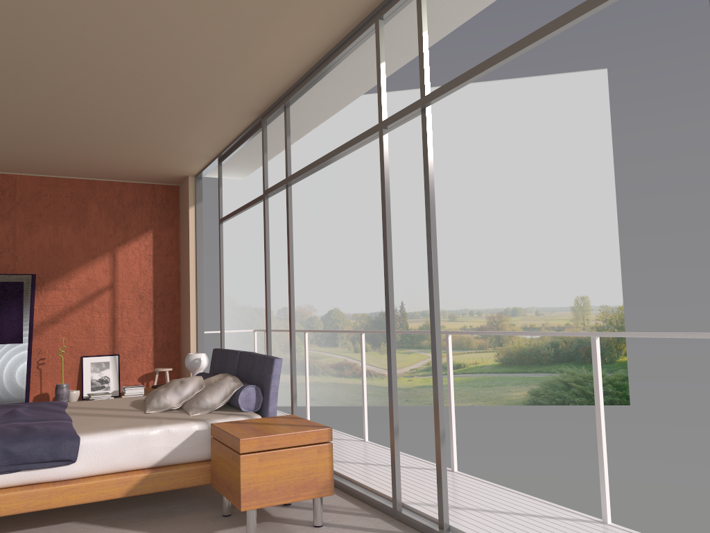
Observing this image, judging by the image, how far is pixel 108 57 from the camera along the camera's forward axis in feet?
14.8

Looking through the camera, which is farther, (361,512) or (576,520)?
(361,512)

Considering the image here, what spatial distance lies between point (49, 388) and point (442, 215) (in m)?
18.6

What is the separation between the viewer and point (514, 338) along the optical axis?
2349cm

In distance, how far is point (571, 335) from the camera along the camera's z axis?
3.47 metres

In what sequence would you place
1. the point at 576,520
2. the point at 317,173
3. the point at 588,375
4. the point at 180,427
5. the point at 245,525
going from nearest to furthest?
1. the point at 576,520
2. the point at 245,525
3. the point at 180,427
4. the point at 588,375
5. the point at 317,173

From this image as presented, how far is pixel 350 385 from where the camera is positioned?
2468 cm

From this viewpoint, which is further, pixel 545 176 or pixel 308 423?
pixel 545 176

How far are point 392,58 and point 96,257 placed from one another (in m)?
5.25

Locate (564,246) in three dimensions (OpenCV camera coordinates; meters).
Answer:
(7.97, -0.78, 23.37)

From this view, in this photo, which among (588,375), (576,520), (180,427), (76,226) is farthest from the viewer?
(588,375)

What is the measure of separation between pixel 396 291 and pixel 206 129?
18.7 metres

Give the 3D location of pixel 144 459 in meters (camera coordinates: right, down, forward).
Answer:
(-1.30, 1.19, 3.80)

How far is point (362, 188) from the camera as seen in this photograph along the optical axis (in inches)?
991

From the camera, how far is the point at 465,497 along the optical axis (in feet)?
12.5

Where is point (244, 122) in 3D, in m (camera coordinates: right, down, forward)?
(-1.09, -1.42, 6.07)

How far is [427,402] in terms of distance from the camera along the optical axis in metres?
24.0

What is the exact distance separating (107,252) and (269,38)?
4.95 m

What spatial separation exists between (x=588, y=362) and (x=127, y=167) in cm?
1968

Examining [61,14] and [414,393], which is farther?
[414,393]

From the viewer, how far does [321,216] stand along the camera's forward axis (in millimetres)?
25455

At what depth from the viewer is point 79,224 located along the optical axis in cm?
806

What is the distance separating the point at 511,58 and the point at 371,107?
23189 mm
